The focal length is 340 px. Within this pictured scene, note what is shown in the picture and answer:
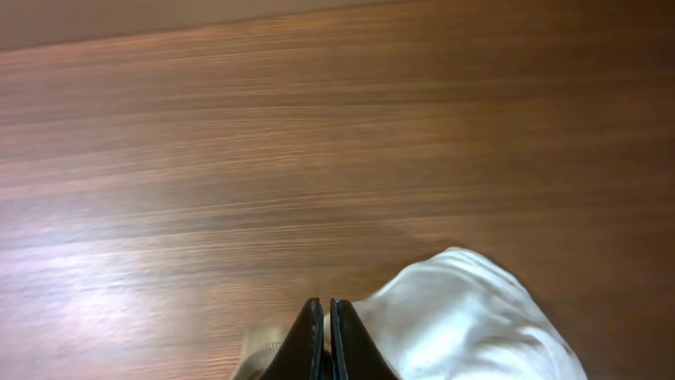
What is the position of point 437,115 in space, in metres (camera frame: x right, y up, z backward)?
(0.105, 0.075, -0.350)

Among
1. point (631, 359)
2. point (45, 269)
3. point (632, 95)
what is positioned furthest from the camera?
point (632, 95)

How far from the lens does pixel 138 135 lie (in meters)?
0.349

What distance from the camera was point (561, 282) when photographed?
305 millimetres

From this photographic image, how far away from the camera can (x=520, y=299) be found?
296 mm

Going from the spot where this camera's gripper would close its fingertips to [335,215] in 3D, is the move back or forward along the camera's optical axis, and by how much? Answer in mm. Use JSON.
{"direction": "forward", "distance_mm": 229}

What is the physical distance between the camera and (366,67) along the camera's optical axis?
14.42 inches

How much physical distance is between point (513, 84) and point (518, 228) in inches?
6.02

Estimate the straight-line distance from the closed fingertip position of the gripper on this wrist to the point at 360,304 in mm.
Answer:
219

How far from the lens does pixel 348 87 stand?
0.360 meters

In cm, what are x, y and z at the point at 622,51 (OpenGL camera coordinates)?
(31.3, 14.9, -36.8)

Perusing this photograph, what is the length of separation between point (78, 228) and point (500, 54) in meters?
0.465

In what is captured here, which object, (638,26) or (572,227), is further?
(638,26)

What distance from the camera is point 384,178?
33.3 cm

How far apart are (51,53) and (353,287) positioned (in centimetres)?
41.6

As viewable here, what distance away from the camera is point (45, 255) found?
1.044 feet

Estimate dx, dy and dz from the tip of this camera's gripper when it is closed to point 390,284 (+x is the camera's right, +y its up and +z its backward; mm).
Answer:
(51, -51, -211)

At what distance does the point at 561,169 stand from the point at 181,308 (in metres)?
0.382

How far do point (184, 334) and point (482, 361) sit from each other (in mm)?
254

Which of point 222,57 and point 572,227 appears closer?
point 572,227

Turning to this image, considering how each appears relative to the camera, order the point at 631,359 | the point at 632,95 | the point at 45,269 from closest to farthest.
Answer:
the point at 631,359 → the point at 45,269 → the point at 632,95

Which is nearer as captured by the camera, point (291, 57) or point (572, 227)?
point (572, 227)

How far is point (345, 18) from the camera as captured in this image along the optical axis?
0.383 metres

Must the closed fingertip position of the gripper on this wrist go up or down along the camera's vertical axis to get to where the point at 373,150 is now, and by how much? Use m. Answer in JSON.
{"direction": "up", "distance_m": 0.073}

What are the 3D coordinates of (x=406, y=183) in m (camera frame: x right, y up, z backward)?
(0.070, 0.005, -0.332)

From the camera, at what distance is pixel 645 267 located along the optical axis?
1.011 feet

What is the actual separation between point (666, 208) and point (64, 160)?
1.936 ft
